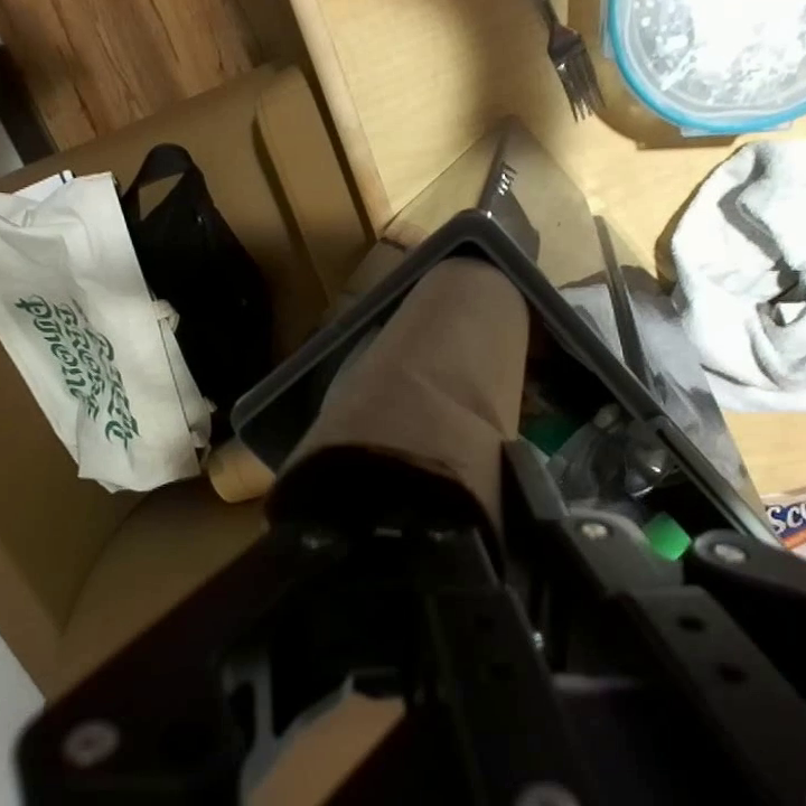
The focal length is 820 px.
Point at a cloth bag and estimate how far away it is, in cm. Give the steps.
Location: (44, 253)
Edges: (22, 197), (157, 486)
Span in pixels = sqrt((157 - 22)^2 + (486 - 197)^2) = 319 px
Physical span: about 39.8 cm
Depth = focal length * physical span / span in pixels = 820 * 39.8 / 319 = 102.3 cm
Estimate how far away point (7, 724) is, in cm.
114.1
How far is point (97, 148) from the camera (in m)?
1.03
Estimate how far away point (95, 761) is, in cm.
8.2
